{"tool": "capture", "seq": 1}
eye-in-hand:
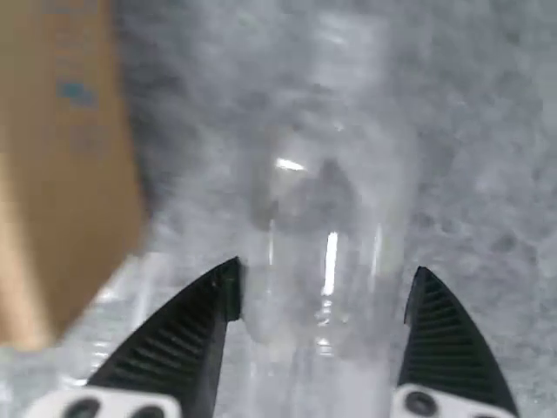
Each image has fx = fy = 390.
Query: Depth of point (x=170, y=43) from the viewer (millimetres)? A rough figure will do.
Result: 111 millimetres
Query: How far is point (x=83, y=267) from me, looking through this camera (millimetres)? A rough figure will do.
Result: 89 millimetres
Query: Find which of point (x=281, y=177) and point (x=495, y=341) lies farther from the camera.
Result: Point (x=495, y=341)
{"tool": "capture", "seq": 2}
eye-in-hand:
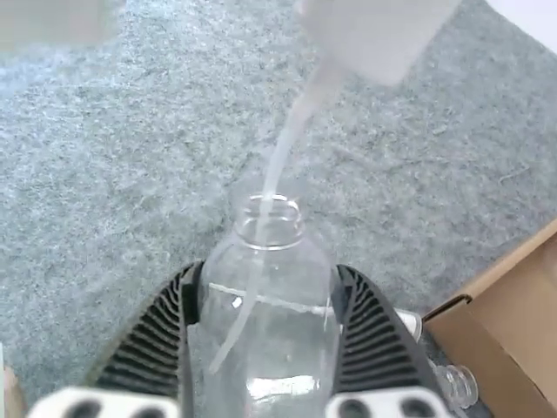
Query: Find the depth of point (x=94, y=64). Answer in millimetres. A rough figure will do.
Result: 308 millimetres
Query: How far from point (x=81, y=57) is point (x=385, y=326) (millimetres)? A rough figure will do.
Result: 320 millimetres
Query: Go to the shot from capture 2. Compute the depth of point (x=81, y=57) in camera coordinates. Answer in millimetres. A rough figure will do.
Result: 312 millimetres
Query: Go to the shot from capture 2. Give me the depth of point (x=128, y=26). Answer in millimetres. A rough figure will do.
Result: 333 millimetres
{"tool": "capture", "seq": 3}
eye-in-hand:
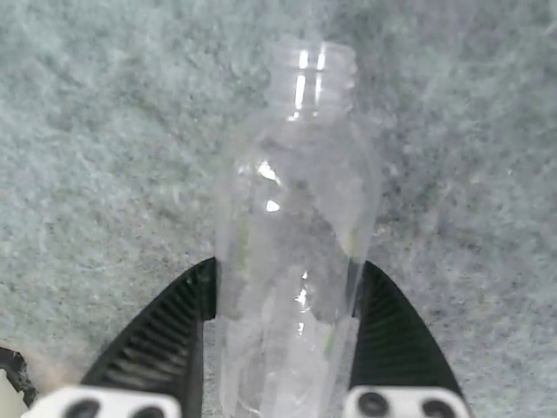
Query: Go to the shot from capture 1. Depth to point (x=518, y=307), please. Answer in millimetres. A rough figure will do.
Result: 137 millimetres
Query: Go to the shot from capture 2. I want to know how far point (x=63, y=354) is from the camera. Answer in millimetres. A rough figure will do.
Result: 204 millimetres
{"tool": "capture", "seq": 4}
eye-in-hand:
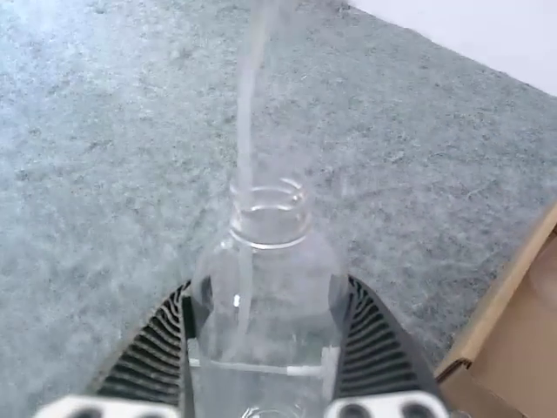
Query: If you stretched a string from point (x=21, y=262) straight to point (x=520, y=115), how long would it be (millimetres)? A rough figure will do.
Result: 373 millimetres
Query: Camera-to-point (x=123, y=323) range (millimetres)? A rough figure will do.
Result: 209 millimetres
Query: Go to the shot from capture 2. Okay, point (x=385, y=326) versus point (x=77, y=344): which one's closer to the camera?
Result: Point (x=385, y=326)
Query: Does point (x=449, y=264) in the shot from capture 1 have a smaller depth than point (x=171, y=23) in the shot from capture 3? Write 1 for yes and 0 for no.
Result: 0
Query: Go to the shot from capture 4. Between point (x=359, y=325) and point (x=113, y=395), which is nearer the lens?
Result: Point (x=113, y=395)
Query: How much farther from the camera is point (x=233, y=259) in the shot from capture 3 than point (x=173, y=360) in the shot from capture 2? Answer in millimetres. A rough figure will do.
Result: 37 millimetres
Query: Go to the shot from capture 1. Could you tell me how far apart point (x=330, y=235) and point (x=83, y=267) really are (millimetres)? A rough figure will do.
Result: 73 millimetres
